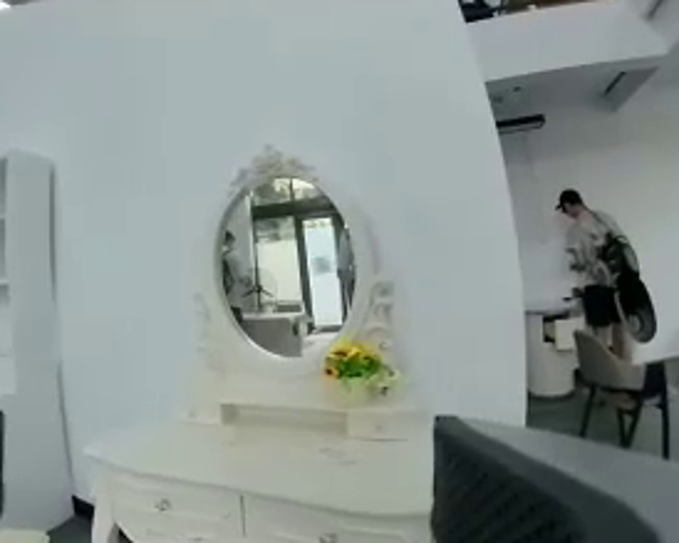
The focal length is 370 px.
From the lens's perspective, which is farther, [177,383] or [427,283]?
[177,383]

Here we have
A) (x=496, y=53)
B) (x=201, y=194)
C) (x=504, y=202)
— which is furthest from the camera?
(x=496, y=53)

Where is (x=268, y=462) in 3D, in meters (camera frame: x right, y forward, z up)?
(-0.148, 0.861, -0.466)

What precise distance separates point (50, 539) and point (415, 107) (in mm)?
2337

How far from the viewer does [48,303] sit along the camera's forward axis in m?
1.404

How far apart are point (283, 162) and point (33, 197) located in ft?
4.164

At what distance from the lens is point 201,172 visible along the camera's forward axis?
1.238m

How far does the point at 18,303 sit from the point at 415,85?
5.882 ft

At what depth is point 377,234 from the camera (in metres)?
1.118

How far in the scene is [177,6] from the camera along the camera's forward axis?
49.99 inches

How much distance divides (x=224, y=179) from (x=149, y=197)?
34.6 cm

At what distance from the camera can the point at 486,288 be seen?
1072 millimetres

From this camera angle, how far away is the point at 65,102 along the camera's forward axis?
4.689ft

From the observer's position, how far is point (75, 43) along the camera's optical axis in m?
1.420

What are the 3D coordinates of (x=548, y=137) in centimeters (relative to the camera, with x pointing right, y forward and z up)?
(195.4, 330.4, 114.0)

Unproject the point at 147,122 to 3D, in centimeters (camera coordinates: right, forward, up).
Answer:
(-75.1, 129.4, 60.9)

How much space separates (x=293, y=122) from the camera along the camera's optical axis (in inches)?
45.66

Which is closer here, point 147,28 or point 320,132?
point 320,132

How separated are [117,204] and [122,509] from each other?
114.2 cm

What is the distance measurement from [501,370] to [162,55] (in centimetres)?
166.5

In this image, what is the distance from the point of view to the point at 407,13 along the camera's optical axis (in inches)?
43.02

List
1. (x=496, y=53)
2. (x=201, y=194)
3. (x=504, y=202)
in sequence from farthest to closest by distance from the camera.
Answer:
(x=496, y=53), (x=201, y=194), (x=504, y=202)
